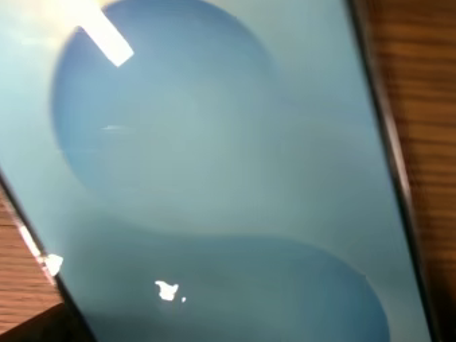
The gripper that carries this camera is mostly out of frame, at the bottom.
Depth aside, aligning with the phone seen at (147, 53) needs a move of two centimetres to the left and six centimetres up.
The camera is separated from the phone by eight centimetres.
